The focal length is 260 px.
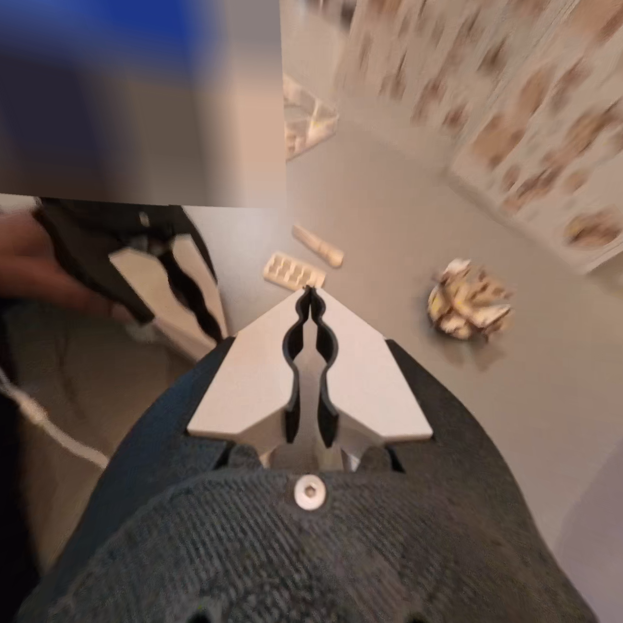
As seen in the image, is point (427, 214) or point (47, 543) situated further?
point (427, 214)

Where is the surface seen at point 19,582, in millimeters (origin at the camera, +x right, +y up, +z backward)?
(-159, -148, -142)

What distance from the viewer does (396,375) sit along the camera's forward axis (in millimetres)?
80

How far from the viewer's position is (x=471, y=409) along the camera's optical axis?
204 millimetres

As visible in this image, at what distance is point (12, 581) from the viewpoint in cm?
14.1

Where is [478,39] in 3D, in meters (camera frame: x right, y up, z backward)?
(0.154, 0.250, -0.241)

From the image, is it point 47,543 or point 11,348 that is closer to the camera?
point 47,543

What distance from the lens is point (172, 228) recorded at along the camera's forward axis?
0.184 m

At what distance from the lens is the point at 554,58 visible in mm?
221

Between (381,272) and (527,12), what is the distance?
24.1cm

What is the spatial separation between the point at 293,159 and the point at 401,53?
15.3cm

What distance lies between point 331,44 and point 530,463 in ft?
1.921

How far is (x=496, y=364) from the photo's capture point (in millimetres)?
220

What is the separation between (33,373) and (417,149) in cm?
42.7

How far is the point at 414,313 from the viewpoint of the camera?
0.235m

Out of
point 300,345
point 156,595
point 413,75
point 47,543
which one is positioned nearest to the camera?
point 156,595

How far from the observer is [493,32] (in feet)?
0.766
